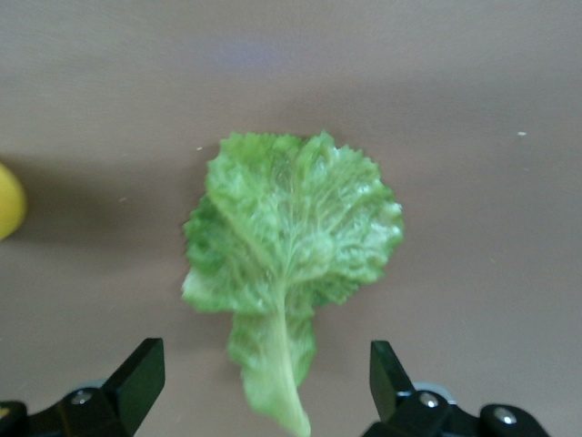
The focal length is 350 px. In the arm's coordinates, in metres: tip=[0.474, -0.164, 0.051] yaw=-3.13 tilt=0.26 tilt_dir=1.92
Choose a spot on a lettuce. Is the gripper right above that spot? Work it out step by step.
Lettuce: at (294, 225)
Spot straight below the gripper: (268, 314)
Error right in the image ≈ 0.015 m
Error up in the image ≈ 0.049 m
Image right, in the arm's axes = (cos(yaw), sin(yaw)) = (cos(-3.13), sin(-3.13)) = (-1.000, -0.012)
Image up, in the arm's axes = (-sin(yaw), cos(yaw)) = (0.012, -1.000)
Move = error right · image right + error up · image up = 0.015 · (-1.000, -0.012) + 0.049 · (0.012, -1.000) = (-0.014, -0.049) m
New position = tip + move = (0.474, -0.164) + (-0.014, -0.049) = (0.460, -0.213) m
Distance to move = √((-0.014)² + (-0.049)²) = 0.051 m
Lined up (within 0.02 m)? 0.051 ≥ 0.02, so no
